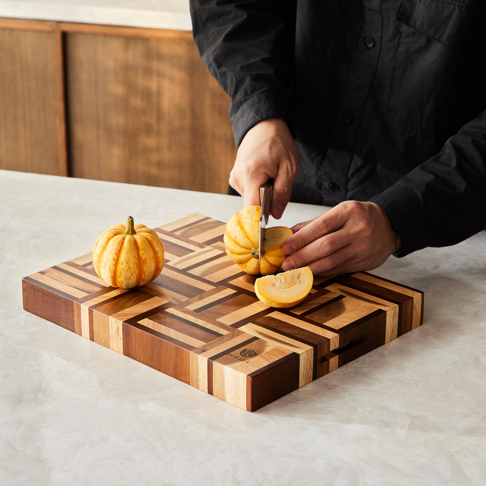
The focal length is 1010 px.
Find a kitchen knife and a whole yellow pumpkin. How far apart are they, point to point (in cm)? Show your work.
Kitchen knife: pixel (264, 214), depth: about 125.7 cm
Whole yellow pumpkin: pixel (127, 256), depth: about 118.9 cm
Offset in the image plane: about 16.9 cm
Depth offset = 125.7 - 118.9 = 6.8 cm
Total distance = sqrt(offset in the image plane^2 + depth offset^2) = sqrt(16.9^2 + 6.8^2) = 18.2 cm
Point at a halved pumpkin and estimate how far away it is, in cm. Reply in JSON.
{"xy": [249, 242], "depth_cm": 124.7}
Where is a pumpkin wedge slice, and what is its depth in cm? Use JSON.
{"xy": [285, 287], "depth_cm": 118.4}
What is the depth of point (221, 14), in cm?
160.5
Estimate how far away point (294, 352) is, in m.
1.08
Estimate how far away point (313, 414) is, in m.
1.04
